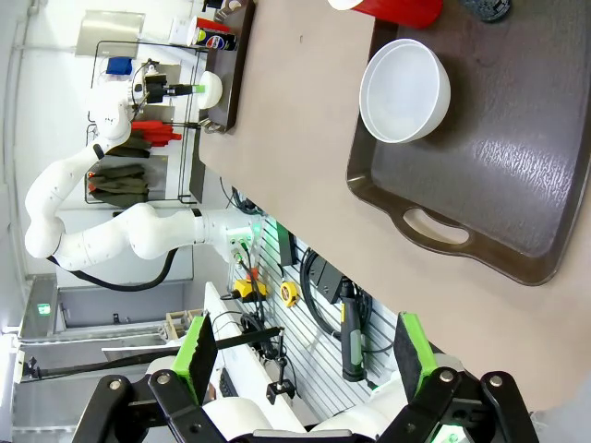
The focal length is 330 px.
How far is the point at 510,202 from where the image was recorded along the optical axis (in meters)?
0.269

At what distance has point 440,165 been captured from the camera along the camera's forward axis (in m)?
0.335

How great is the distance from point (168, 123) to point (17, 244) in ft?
8.290

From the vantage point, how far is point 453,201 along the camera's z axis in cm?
32.5

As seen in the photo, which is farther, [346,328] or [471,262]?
[346,328]

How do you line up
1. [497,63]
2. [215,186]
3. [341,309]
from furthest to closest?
[215,186], [341,309], [497,63]

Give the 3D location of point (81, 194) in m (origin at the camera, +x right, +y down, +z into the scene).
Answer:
(-2.592, -0.412, 3.443)

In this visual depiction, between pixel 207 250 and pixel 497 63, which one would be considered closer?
pixel 497 63

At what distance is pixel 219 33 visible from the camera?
77.5cm

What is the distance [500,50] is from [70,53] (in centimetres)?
408.3

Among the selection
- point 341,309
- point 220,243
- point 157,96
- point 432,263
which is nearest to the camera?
point 432,263

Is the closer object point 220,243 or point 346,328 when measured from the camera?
point 346,328

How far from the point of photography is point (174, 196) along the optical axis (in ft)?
13.459

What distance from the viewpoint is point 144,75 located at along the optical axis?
2.627 feet

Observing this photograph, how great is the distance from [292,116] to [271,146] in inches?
3.80

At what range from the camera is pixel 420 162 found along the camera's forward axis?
360mm

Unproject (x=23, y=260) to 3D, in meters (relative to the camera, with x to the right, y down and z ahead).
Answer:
(-3.533, 0.419, 3.277)

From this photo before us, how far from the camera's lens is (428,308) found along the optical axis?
35.8 centimetres

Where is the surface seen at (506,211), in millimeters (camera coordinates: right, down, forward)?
(199, -16, 273)

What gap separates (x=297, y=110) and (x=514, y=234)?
1.405 feet

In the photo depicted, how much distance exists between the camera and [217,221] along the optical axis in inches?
40.31

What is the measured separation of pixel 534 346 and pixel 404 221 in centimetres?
19.8

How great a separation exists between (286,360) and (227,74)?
0.849m
